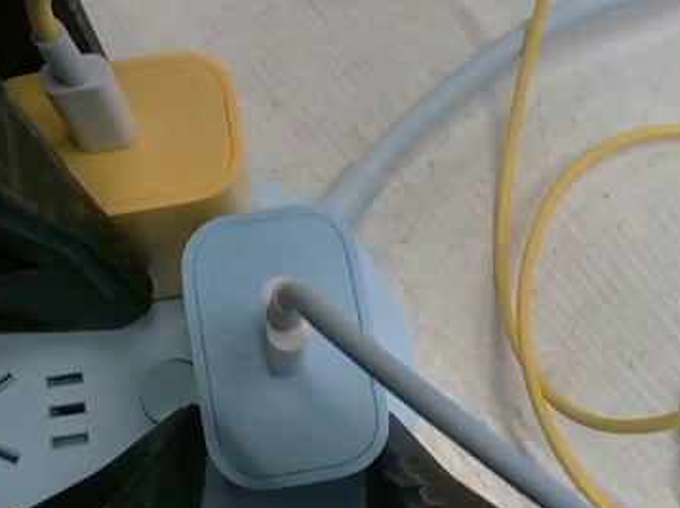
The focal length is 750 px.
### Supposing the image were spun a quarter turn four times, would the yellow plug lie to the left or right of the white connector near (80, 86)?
Right.

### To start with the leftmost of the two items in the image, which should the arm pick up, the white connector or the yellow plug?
The white connector.

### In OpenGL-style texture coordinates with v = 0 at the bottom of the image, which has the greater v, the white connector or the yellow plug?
The white connector.

